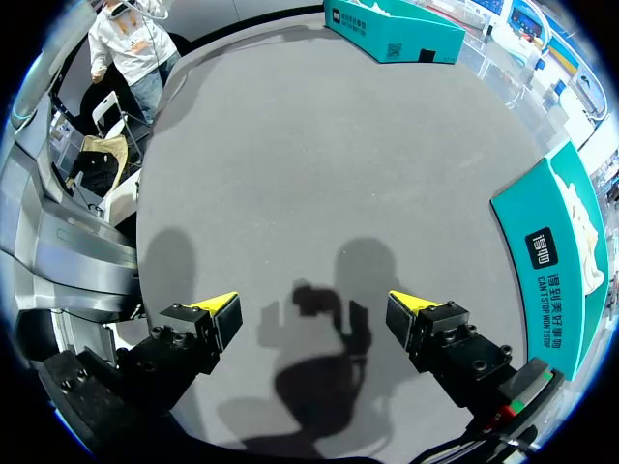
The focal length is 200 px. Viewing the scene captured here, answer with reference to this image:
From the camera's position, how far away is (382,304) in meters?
0.225

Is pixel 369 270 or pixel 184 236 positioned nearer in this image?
pixel 369 270

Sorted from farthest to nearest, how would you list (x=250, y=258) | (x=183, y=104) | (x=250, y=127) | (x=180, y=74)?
(x=180, y=74), (x=183, y=104), (x=250, y=127), (x=250, y=258)

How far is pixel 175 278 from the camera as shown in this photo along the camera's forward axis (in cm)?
25.5

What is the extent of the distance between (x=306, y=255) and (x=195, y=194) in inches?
8.23

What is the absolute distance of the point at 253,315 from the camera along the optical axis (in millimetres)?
233

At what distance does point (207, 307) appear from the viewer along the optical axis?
0.278 feet

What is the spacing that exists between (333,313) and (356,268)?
0.062 m

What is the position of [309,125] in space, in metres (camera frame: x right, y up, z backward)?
(-0.009, 0.164, -0.317)

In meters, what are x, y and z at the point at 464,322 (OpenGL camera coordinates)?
(0.066, -0.044, -0.064)

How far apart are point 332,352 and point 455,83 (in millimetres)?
630

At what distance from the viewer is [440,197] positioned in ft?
0.846

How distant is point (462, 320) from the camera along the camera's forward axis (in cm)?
6.4

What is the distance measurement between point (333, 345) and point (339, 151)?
0.880ft

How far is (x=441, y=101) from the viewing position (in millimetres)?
318

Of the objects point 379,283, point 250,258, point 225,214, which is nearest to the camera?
point 379,283

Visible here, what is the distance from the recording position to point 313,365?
0.207m

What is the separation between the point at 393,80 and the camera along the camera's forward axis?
345 millimetres

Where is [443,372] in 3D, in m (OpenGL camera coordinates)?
(0.047, -0.054, -0.048)

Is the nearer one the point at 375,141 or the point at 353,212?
the point at 353,212

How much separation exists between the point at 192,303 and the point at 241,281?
0.292 ft

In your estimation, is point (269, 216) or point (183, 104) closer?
point (269, 216)

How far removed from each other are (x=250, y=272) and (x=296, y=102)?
0.306 m
